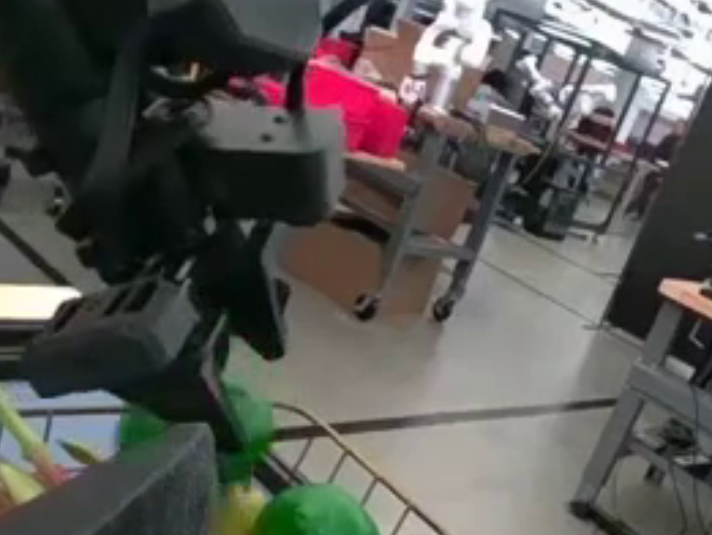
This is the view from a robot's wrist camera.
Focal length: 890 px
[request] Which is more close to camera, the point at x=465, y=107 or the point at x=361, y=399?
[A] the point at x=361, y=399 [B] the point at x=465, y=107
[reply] A
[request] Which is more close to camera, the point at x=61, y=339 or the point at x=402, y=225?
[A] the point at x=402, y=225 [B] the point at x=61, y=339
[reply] B
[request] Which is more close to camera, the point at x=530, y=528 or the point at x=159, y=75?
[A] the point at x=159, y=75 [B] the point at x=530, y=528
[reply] A
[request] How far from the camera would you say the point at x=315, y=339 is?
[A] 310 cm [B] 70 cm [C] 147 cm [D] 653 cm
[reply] A
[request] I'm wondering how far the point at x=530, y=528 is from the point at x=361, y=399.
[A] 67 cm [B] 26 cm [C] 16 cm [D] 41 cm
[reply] A
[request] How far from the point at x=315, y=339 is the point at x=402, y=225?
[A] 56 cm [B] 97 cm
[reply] A
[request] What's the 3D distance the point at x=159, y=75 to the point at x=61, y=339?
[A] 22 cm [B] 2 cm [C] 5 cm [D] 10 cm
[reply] D
